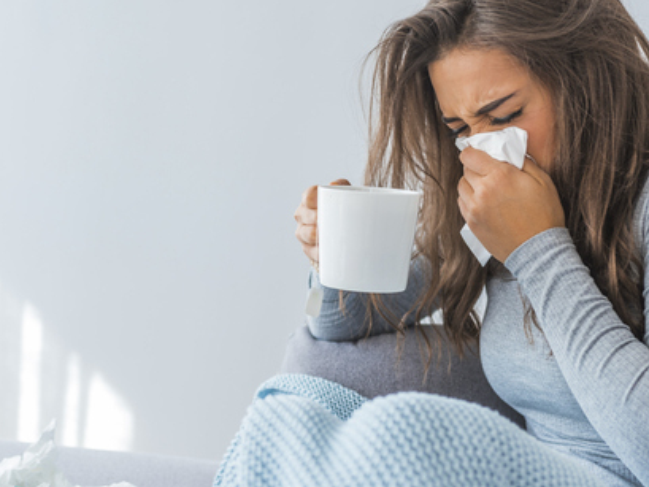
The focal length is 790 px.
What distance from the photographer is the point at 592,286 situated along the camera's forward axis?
0.75m

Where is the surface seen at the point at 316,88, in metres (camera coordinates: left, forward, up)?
(0.02, 1.55, 0.31)

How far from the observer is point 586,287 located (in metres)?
0.74

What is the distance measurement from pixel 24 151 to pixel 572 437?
4.20ft

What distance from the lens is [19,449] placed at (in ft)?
3.32

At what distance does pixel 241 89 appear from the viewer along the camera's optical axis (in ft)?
5.14

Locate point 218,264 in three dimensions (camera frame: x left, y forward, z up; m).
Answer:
(0.22, 1.64, -0.04)

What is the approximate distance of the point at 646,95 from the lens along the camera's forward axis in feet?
2.81

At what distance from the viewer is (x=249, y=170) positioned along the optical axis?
5.21 ft

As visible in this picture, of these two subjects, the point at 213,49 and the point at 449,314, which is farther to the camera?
the point at 213,49

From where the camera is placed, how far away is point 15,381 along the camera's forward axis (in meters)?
1.75

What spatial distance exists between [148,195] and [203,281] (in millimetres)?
216

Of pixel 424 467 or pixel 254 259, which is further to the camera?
pixel 254 259

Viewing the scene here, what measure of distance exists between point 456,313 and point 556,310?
0.31m

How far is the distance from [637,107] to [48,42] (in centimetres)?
122

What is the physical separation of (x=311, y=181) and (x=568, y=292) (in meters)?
0.88

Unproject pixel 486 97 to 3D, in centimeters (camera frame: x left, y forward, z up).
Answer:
(-17, 86, 16)

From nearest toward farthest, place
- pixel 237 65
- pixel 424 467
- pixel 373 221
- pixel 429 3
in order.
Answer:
pixel 424 467, pixel 373 221, pixel 429 3, pixel 237 65

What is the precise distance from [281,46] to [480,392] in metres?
0.82

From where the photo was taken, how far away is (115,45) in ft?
5.24

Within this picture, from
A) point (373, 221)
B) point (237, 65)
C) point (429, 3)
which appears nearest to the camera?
point (373, 221)

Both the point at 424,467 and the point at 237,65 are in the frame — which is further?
the point at 237,65

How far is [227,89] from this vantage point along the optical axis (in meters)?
1.57
